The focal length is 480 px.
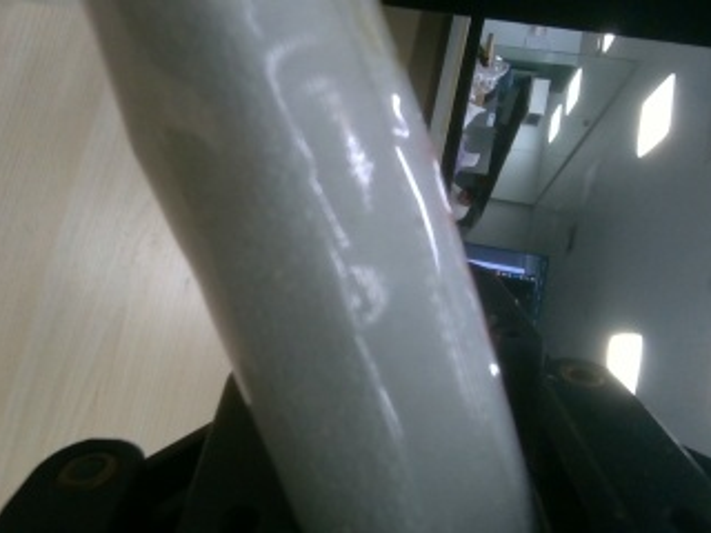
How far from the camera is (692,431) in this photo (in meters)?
2.438

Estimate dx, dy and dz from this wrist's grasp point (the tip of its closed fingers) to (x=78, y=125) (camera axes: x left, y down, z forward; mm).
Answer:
(134, -73, 105)

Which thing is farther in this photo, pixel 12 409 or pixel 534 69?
pixel 534 69

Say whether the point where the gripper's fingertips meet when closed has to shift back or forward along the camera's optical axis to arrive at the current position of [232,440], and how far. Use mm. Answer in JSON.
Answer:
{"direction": "back", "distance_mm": 49}

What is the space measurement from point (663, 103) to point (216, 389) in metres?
3.549

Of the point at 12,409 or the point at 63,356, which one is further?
the point at 63,356

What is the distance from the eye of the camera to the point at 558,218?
3.593m

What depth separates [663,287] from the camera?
2799 mm

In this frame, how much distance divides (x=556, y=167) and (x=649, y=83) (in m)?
0.773

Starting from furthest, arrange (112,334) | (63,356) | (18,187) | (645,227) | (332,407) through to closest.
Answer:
1. (645,227)
2. (112,334)
3. (63,356)
4. (18,187)
5. (332,407)

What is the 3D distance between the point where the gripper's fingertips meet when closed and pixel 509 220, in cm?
370.1

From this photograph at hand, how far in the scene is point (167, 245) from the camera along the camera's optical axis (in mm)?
312

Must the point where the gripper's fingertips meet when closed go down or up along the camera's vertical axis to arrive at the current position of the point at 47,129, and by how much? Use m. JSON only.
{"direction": "up", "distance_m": 0.066}

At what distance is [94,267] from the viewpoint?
0.816ft

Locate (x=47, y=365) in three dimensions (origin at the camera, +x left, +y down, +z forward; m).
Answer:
(0.149, 0.048, 0.230)

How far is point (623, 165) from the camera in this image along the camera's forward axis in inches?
129.30

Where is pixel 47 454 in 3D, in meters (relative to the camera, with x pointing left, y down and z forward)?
(0.158, 0.096, 0.243)

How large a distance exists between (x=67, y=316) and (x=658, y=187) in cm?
343.6

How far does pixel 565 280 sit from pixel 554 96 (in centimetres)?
137.4

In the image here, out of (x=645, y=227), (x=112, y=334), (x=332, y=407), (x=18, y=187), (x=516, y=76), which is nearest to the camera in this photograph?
(x=332, y=407)

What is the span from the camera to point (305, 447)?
5.7cm

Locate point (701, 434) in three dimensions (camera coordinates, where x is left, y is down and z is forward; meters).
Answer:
(-1.715, 0.834, 2.393)

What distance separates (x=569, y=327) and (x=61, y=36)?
3.690m

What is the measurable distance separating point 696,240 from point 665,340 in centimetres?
57.7

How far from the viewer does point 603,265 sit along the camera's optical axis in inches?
129.08

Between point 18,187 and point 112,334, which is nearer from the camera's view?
point 18,187

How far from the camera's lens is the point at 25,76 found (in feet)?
0.610
